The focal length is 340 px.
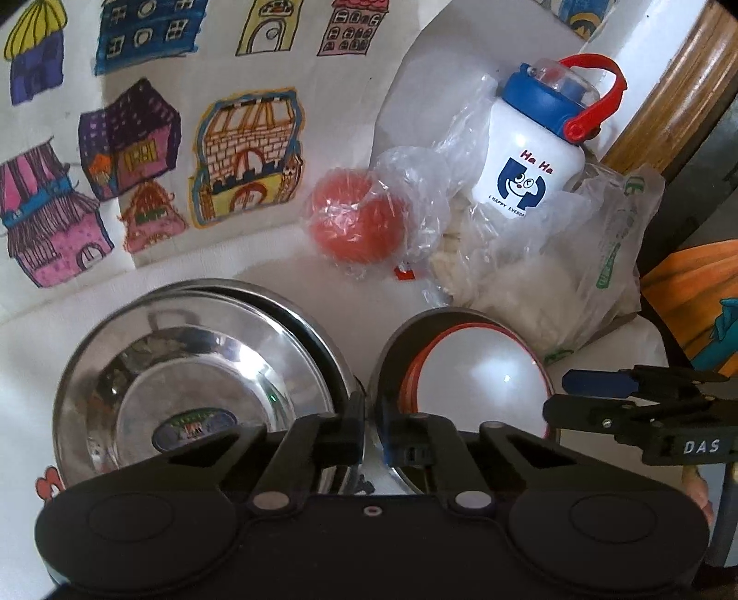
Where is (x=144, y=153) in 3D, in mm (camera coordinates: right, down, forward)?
(-131, -93, 148)

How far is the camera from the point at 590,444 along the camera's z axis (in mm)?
246

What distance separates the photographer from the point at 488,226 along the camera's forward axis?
0.798 feet

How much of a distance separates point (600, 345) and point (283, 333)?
0.32m

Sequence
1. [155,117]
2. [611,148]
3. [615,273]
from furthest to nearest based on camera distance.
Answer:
[611,148]
[615,273]
[155,117]

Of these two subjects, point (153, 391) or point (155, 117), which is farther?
point (153, 391)

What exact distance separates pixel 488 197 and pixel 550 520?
268mm

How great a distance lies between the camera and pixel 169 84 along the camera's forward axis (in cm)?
12.5

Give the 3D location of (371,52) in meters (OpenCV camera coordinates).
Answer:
(0.000, -0.172, 0.176)

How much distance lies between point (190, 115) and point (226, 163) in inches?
1.79

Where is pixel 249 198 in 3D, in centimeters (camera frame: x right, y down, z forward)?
(-8.8, -8.4, 22.5)

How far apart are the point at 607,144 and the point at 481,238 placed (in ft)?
1.05

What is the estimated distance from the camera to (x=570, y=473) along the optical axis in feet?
0.20

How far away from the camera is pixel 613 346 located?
1.048 ft

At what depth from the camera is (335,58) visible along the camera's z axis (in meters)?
0.17

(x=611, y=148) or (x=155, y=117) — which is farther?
(x=611, y=148)

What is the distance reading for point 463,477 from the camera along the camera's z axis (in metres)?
0.07

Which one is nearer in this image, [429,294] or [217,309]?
[217,309]

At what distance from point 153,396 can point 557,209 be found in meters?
0.29

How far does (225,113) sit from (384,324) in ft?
0.58

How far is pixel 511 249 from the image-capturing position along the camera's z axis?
0.724 feet

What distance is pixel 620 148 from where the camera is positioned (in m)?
0.33

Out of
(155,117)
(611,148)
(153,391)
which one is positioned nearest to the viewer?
(155,117)
